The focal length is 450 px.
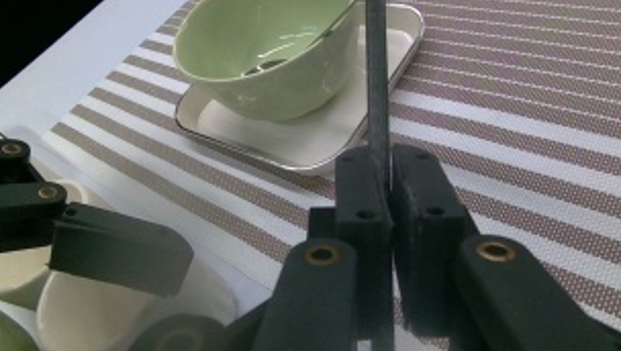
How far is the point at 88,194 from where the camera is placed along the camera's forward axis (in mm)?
235

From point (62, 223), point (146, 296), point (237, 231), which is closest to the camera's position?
point (62, 223)

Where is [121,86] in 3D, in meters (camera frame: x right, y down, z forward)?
(-0.171, -0.081, 0.412)

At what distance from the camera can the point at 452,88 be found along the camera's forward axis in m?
0.273

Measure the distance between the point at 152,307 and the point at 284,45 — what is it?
0.715 ft

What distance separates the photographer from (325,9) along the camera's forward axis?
1.004ft

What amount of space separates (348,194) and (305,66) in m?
0.172

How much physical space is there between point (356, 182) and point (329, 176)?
7.14 inches

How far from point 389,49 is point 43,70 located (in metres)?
0.384

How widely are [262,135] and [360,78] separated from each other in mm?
78

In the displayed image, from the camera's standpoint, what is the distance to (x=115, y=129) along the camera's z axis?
0.376m

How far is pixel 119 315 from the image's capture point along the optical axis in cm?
18.3

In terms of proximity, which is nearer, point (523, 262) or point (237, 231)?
point (523, 262)

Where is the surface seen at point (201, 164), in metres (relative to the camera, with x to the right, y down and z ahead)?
(-0.075, -0.008, 0.315)

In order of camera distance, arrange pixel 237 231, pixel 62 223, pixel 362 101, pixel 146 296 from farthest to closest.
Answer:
pixel 362 101
pixel 237 231
pixel 146 296
pixel 62 223

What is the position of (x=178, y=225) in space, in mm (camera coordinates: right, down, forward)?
(-83, 31, 290)

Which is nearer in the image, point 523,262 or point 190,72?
point 523,262

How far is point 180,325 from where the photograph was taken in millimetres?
63

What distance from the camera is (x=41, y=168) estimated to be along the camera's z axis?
0.381 meters

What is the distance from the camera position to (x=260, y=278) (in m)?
0.247

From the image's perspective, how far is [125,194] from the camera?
12.79 inches

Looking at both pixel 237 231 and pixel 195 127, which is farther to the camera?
pixel 195 127

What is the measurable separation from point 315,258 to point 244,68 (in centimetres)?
28.0
